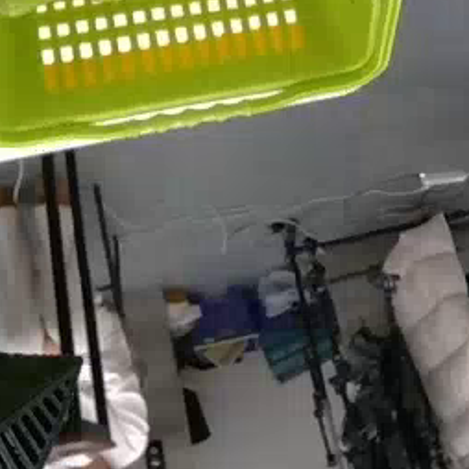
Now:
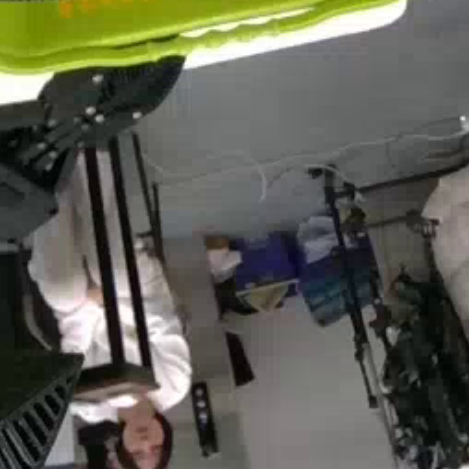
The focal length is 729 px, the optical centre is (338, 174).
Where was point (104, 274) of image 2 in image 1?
[62, 327]
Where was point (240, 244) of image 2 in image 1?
[201, 298]
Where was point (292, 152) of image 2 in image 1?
[254, 205]
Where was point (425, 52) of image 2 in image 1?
[386, 111]
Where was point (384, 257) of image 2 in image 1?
[345, 312]
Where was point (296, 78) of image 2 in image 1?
[260, 134]
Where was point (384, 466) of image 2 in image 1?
out of view
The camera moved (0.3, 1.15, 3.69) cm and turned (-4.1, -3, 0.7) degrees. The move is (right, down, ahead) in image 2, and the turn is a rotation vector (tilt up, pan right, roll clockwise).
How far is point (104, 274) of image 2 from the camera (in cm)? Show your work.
Match in image 1: (62, 327)
Lens distortion: small
Without the rotation = (62, 327) rotated by (4.1, 3, -0.7) degrees = (109, 274)
Disparity in x = 109 - 104 = 5 px, too small to triangulate
Depth ≈ 183.6 cm
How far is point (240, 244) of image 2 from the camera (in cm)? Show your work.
Match in image 1: (201, 298)
Lens distortion: small
Without the rotation = (201, 298) rotated by (4.1, 3, -0.7) degrees = (242, 245)
Disparity in x = 242 - 240 = 2 px, too small to triangulate
Depth ≈ 429.4 cm
